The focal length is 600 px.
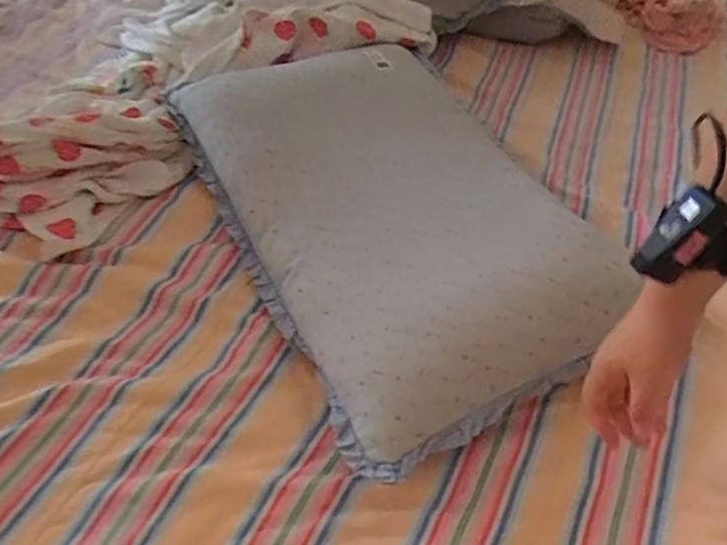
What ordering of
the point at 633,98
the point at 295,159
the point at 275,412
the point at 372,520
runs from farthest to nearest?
the point at 633,98 > the point at 295,159 > the point at 275,412 > the point at 372,520

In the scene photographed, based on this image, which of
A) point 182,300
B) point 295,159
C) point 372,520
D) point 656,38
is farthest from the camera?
point 656,38

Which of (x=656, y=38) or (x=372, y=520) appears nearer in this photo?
(x=372, y=520)

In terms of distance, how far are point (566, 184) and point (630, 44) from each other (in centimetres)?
51.8

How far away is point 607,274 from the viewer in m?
0.729

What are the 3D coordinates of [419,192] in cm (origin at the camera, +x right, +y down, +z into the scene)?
(7.6, -11.0, 83.1)

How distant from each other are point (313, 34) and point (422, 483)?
33.22 inches

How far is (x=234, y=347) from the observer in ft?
2.400

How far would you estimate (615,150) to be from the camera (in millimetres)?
1054

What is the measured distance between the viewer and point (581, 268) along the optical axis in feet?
2.405

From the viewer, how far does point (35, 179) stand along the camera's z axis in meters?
0.815

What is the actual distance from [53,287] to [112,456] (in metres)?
0.251

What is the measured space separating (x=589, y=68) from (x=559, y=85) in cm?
9.3

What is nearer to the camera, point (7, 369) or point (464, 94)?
point (7, 369)

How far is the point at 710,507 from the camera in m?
0.602

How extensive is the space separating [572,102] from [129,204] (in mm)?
826

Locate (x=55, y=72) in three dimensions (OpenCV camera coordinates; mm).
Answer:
(-557, -362, 1065)

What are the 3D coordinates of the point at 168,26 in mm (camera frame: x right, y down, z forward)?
(-384, -485, 1172)

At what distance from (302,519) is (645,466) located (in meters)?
0.358

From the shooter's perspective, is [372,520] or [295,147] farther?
[295,147]

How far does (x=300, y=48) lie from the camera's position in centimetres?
110.7

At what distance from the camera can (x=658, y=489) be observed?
0.624m

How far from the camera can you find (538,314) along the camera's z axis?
2.226 ft
